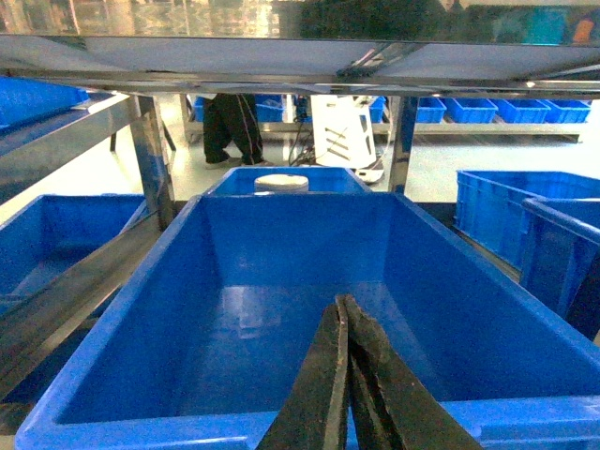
Pixel [586, 248] or pixel [174, 365], which one's closer?

Pixel [174, 365].

I want to know how far pixel [451, 267] is from the camera. Measure in inches.

Approx. 17.0 in.

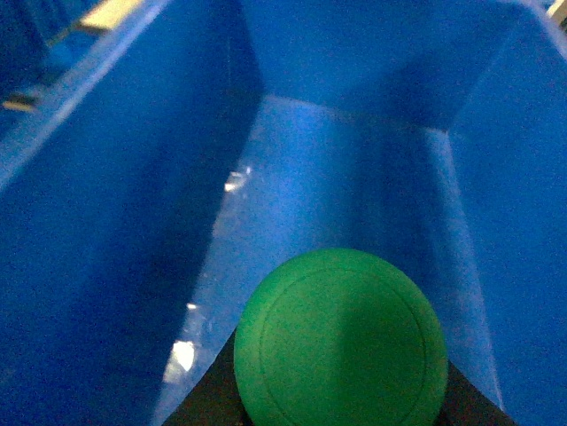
Pixel [132, 374] or pixel [258, 83], which one's closer?

Pixel [132, 374].

I want to know how far pixel [326, 192] is from the camera. Measure in inches.

Approx. 15.5 in.

